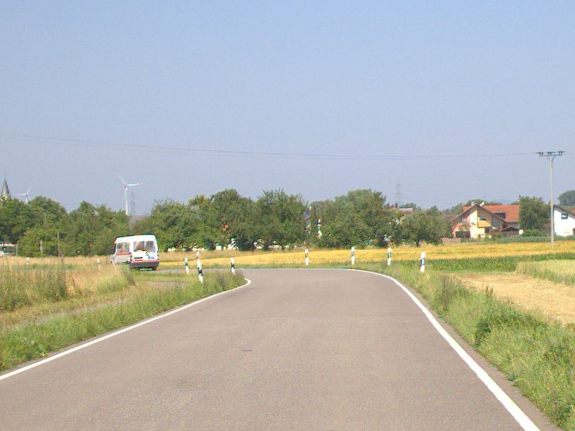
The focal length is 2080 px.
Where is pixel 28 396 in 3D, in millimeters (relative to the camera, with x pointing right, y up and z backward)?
(-2608, -1810, -21080)

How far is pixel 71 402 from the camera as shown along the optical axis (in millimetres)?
19934

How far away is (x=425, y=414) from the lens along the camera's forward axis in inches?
691

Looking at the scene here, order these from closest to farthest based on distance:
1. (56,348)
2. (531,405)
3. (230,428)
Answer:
(230,428) < (531,405) < (56,348)

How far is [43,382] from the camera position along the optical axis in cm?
2363

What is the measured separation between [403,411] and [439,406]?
506 mm

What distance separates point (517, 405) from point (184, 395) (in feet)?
11.2

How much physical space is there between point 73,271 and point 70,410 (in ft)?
152

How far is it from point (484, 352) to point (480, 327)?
5.91 meters

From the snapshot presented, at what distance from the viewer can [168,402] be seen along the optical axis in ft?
63.0

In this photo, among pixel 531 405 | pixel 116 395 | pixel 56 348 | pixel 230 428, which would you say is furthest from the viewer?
pixel 56 348

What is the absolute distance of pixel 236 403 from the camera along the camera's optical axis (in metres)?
18.8

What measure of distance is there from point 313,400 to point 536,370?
3.10 metres

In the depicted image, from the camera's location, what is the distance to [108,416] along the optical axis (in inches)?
710

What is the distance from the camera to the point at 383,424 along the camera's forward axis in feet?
54.4

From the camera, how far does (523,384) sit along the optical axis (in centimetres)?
2097

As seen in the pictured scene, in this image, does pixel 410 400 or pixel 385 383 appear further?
pixel 385 383

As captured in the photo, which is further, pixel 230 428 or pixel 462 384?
pixel 462 384

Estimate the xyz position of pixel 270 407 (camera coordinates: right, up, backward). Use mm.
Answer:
(-146, -1663, -18126)

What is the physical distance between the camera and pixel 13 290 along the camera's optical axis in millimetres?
53811

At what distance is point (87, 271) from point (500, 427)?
2021 inches

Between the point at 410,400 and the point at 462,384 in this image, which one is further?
the point at 462,384

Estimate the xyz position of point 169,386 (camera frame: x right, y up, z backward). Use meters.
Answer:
(-1.20, -1.73, -21.24)
